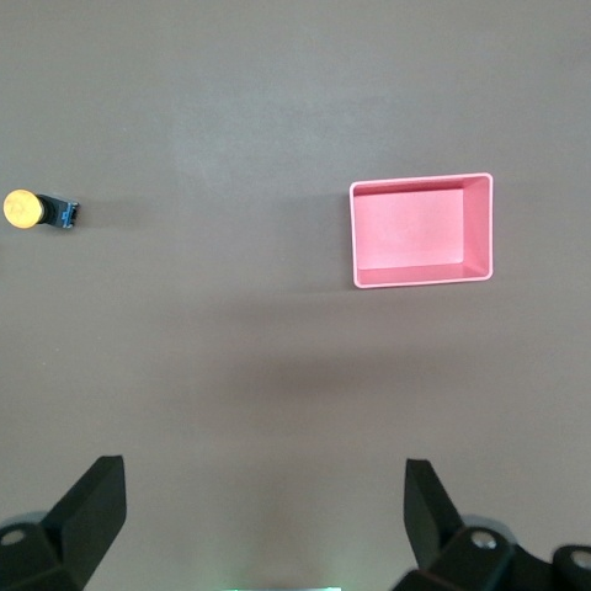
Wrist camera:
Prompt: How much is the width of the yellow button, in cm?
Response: 4.1 centimeters

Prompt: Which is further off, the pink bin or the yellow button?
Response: the pink bin

